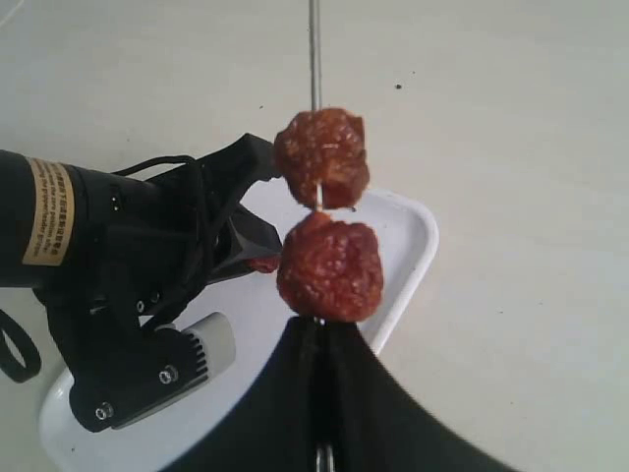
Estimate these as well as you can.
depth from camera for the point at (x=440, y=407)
Somewhere near 255 millimeters.
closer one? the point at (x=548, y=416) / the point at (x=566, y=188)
The point at (x=548, y=416).
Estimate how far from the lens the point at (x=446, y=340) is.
Around 271 millimeters.
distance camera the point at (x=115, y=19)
The point at (x=115, y=19) sits about 604 millimeters away.
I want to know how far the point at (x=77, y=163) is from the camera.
About 482 millimeters.
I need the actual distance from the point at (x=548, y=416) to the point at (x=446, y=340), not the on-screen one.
I get 59 millimeters.
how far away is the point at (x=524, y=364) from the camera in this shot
Estimated at 251 millimeters.
